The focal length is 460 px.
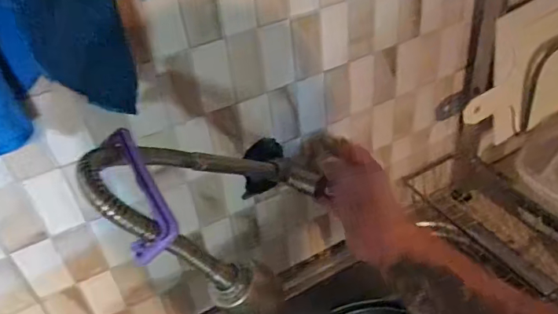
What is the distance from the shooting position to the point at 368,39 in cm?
55.5

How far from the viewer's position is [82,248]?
0.50 m

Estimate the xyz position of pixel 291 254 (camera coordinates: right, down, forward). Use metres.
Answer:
(0.019, 0.146, 0.686)

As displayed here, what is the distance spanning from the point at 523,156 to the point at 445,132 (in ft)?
0.37

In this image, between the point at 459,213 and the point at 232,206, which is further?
the point at 459,213

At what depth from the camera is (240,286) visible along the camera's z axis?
0.36 m

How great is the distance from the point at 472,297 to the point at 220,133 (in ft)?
0.98

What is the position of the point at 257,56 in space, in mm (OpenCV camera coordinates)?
(-23, -106, 489)

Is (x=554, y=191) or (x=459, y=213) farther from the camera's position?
(x=459, y=213)

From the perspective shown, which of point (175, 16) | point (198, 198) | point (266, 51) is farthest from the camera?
point (198, 198)

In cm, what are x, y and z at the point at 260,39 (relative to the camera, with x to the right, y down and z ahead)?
(-1.9, -12.2, 47.9)

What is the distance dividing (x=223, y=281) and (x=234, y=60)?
0.23 meters

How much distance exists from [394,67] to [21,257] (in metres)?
0.48

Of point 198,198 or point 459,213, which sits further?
point 459,213

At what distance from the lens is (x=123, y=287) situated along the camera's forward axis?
0.55 metres

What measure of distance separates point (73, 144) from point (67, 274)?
15.5cm

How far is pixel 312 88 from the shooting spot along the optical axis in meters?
0.55

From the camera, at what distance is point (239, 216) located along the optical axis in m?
0.59

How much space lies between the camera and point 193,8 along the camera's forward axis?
430 mm

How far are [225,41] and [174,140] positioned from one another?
0.11m

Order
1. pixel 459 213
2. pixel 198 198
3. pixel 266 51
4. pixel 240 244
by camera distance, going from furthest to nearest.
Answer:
pixel 459 213
pixel 240 244
pixel 198 198
pixel 266 51

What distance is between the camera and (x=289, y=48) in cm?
50.2

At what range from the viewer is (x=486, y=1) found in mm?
600
